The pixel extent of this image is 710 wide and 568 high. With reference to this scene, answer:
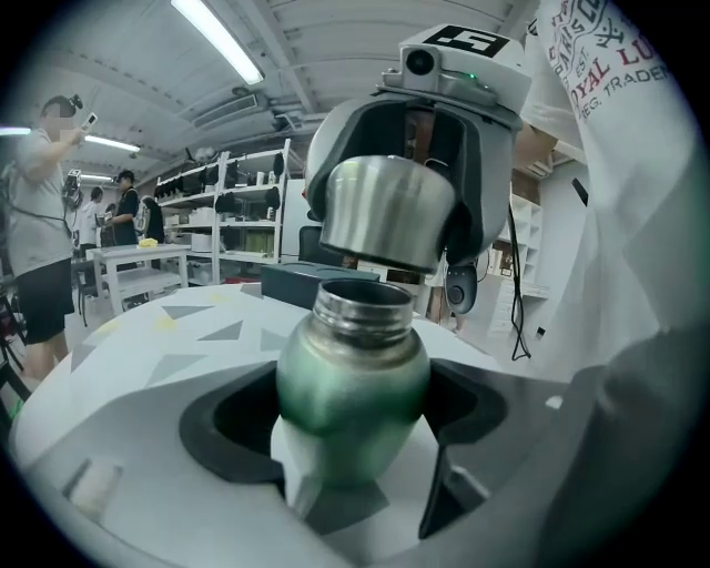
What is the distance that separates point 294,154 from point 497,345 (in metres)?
3.324

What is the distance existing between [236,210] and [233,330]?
2878 mm

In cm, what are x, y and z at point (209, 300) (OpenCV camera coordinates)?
(-29.3, 4.2, 28.7)

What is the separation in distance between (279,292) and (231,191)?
7.199 feet

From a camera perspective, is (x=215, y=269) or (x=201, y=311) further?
(x=215, y=269)

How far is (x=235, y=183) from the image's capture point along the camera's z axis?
1647 mm

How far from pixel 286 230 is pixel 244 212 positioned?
4.182 ft

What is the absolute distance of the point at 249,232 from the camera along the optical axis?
81.32 inches

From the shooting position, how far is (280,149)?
214.2 cm

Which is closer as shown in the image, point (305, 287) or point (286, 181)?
point (305, 287)

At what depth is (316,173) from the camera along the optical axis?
73 millimetres

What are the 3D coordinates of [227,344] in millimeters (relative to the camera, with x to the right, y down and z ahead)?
(-156, 83, 179)

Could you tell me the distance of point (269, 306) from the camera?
12.04 inches

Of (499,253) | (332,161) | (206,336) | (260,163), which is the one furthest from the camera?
(260,163)

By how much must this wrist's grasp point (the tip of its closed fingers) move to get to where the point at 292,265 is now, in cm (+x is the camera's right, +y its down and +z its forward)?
(-14.6, -8.8, 27.9)

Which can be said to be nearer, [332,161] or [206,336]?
[332,161]

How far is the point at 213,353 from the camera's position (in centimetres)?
15.7

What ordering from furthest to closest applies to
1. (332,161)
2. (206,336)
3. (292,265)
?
(292,265), (206,336), (332,161)

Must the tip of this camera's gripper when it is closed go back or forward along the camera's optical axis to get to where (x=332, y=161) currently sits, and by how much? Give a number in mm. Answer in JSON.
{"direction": "back", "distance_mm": 37}

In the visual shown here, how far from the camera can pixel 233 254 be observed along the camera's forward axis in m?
1.912

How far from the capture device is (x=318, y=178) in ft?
0.238

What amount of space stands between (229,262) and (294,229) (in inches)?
56.65

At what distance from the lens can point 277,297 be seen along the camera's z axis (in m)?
0.345

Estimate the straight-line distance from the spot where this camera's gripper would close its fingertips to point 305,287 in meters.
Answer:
0.226

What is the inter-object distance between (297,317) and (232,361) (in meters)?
0.135

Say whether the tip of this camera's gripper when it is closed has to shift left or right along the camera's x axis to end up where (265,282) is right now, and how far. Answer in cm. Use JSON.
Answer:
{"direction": "left", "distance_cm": 19.5}

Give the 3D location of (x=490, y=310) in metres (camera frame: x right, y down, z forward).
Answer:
(1.550, 0.329, 1.487)
